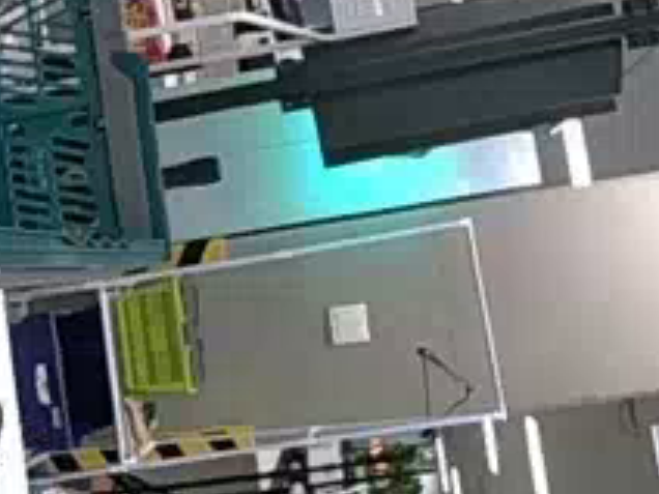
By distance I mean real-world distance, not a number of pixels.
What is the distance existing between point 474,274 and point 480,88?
0.81 meters

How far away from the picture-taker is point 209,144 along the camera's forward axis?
2346 millimetres

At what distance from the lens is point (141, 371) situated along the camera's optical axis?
1996 mm

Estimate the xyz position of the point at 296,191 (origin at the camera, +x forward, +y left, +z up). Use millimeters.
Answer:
(2332, 119, 195)

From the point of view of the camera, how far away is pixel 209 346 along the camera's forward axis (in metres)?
2.32

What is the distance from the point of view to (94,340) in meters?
2.02

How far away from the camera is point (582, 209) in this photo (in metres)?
2.28

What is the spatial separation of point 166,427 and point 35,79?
195.9cm

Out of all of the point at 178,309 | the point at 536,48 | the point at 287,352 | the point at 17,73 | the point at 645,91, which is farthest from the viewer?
the point at 645,91

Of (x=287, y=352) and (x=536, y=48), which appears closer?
(x=536, y=48)

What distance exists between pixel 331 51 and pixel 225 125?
0.85 m

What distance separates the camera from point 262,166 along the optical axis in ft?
7.66

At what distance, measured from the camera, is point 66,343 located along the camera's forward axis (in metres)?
1.84

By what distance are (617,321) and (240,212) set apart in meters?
1.28

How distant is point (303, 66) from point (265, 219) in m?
0.86

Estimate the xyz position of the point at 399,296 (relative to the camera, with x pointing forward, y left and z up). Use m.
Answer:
(2.292, -0.226, -0.164)

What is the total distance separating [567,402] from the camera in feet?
7.45

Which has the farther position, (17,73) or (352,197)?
(352,197)

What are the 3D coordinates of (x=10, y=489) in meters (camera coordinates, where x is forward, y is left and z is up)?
(0.724, 0.353, -0.269)

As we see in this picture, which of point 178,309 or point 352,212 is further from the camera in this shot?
point 352,212

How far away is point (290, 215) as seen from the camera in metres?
2.33

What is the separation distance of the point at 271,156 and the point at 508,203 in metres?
0.81

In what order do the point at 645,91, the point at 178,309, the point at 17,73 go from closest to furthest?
the point at 17,73
the point at 178,309
the point at 645,91
